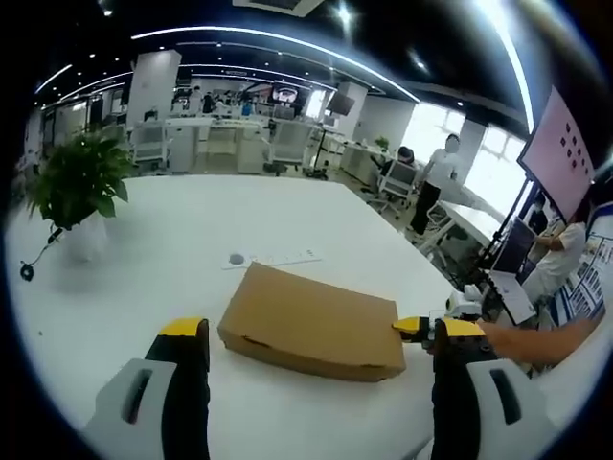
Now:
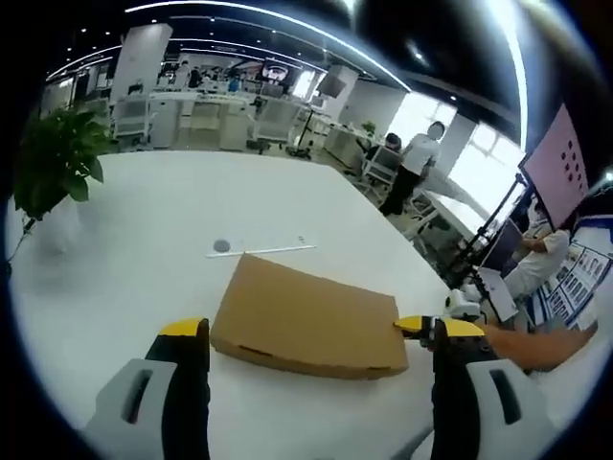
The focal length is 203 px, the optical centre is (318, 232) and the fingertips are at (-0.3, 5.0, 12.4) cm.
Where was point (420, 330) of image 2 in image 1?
[418, 330]
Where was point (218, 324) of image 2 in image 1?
[225, 319]
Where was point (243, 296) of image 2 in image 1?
[250, 298]
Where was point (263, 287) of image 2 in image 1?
[267, 289]
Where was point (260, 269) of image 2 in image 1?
[266, 276]
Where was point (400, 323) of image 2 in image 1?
[399, 324]
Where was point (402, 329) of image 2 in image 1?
[400, 330]
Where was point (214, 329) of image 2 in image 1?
[221, 323]
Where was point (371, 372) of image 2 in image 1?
[367, 369]
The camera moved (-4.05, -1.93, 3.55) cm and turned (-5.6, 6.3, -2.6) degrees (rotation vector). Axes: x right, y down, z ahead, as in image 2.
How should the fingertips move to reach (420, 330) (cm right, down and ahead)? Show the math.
Match in image 1: (418, 330)
Lens distortion: too large to triangulate
Depth by eye ≈ 28.7 cm
Right of the camera ≈ 17.7 cm
Down from the camera ≈ 16.9 cm
Offset = (right, down, depth) - fingertips = (17.7, 16.9, 28.7) - (-0.3, 5.0, 12.4) = (18.0, 11.9, 16.3) cm
Would the fingertips close on that exact spot? no
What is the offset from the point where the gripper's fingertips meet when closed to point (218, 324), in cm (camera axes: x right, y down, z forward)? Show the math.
Match in image 1: (225, 319)
Lens distortion: large, but it has little effect on this depth
Corrected for the turn = (225, 319) rotated by (5.6, -6.3, 2.6) degrees = (197, 296)
Parallax in y = 296 - 324 = -28 px
Pixels from centre = 296 - 232 = 64 px
Depth = (focal length × move down - pixels from centre × move ahead) / parallax = (203 × (-1.93) - 64 × 3.55) / (-28) = (-391.79 - 227.2) / (-28) = -618.99 / (-28) = 22.1 cm
Right of the camera ≈ -13.0 cm
Down from the camera ≈ 12.0 cm
Offset = (right, down, depth) - fingertips = (-13.0, 12.0, 22.1) - (-0.3, 5.0, 12.4) = (-12.7, 7.0, 9.7) cm
Would the fingertips close on that exact spot? no
